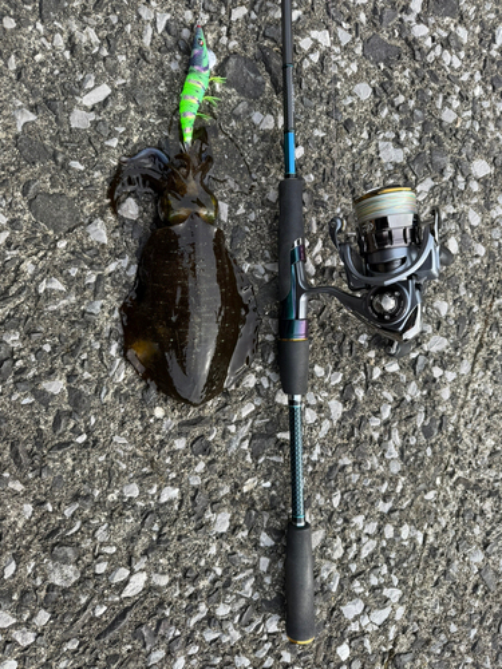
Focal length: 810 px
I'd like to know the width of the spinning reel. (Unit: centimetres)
Approx. 10 centimetres
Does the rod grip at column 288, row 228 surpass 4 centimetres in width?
No
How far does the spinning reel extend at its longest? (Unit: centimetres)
Approx. 16 centimetres
